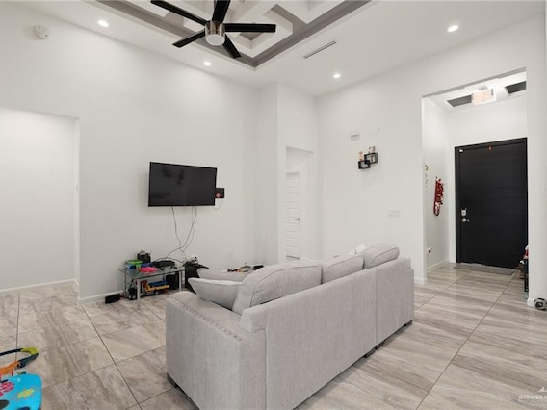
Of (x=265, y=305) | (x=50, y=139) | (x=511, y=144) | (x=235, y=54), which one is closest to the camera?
(x=265, y=305)

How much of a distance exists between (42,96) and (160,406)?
3626 mm

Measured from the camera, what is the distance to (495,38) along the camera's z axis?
151 inches

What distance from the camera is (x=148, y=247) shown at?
413 centimetres

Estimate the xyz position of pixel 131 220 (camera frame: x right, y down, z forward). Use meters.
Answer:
(-2.05, 0.23, 3.96)

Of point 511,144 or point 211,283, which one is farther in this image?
point 511,144

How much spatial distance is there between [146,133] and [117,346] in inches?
115

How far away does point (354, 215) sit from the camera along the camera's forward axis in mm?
5384

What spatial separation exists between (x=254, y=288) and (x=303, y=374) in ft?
2.08

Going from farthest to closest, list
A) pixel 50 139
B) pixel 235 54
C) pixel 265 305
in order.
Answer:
pixel 50 139, pixel 235 54, pixel 265 305

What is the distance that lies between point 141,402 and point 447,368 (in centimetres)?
224

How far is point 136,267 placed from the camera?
3736mm

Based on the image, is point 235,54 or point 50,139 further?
point 50,139

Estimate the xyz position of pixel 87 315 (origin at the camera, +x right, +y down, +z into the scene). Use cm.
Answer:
(-219, 129, 320)

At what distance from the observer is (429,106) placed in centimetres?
553

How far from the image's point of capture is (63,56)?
3399mm

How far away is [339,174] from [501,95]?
318 cm

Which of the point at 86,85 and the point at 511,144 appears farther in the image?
the point at 511,144

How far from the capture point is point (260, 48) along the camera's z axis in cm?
437

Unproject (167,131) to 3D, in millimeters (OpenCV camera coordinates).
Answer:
(-1682, -1161, 4343)

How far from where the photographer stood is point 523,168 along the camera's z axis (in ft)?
16.9

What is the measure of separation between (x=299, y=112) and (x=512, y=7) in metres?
3.29

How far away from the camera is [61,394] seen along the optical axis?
186 cm
